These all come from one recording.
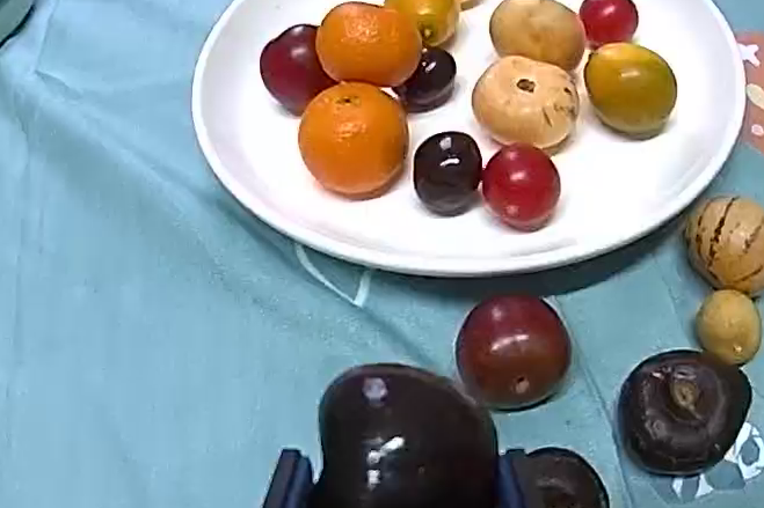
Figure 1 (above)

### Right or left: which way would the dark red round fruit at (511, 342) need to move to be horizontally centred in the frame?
left

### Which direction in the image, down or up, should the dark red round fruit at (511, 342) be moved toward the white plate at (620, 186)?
up

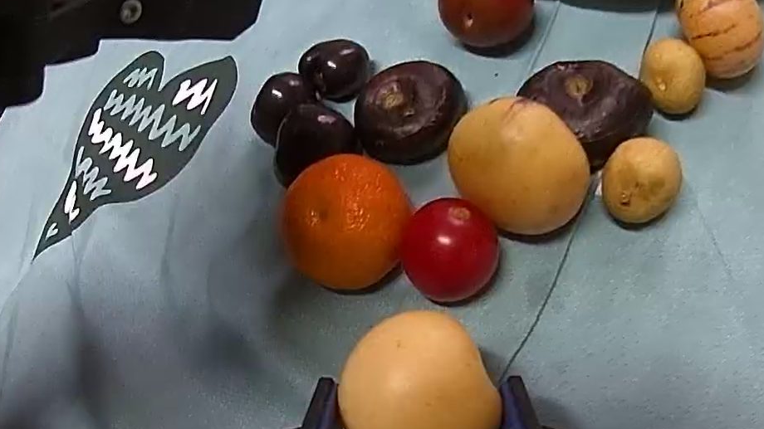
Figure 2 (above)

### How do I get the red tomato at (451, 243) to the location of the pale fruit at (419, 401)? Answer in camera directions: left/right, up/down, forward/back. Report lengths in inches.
left 0.4, down 1.3, back 1.8

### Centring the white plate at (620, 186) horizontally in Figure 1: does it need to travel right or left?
left

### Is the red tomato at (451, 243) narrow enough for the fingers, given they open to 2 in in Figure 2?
Yep

